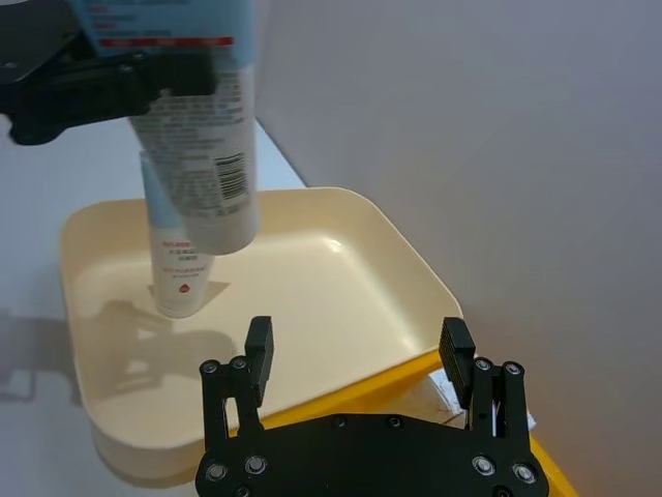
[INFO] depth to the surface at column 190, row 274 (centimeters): 36.9
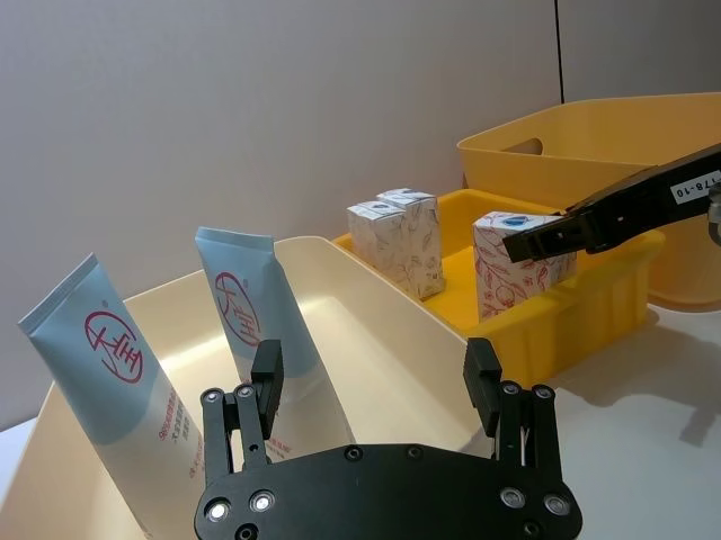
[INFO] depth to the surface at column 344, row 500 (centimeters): 11.0
